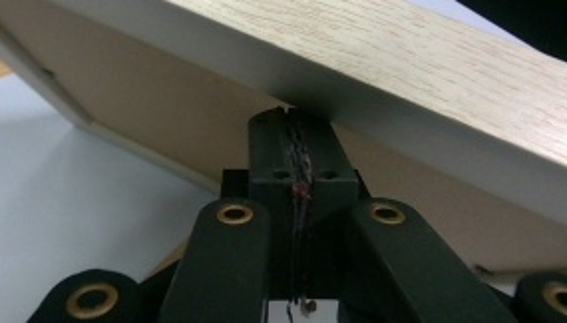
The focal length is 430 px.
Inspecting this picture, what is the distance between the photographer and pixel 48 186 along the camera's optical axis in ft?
0.806

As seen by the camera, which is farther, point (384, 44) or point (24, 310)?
point (24, 310)

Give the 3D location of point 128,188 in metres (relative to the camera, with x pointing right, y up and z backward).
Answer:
(-0.094, -0.016, -0.256)

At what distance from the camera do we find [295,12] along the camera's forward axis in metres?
0.090

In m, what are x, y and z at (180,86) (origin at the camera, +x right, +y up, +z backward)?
(-0.041, 0.030, -0.168)

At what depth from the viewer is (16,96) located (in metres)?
0.277

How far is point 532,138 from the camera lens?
0.327 feet

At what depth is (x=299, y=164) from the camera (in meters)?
0.089

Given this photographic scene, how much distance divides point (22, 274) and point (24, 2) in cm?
13.8

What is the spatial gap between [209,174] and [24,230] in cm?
10.7

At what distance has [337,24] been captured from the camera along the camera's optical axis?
9.0cm

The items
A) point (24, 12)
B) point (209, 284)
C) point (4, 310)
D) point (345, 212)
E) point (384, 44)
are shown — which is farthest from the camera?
point (4, 310)

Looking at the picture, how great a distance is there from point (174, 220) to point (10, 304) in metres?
0.091

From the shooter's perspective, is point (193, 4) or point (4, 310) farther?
point (4, 310)

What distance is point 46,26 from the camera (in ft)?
0.547

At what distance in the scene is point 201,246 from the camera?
0.065 metres

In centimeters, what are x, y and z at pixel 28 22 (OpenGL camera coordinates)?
(-10.8, 5.8, -17.0)

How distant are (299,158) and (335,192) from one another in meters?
0.014

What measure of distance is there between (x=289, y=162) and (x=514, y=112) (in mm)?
54

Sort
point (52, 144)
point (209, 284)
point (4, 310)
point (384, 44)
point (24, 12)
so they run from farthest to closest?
1. point (52, 144)
2. point (4, 310)
3. point (24, 12)
4. point (384, 44)
5. point (209, 284)

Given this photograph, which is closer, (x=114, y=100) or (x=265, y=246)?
(x=265, y=246)

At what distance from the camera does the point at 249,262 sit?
62mm

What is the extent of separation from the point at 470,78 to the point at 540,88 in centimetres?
1.6
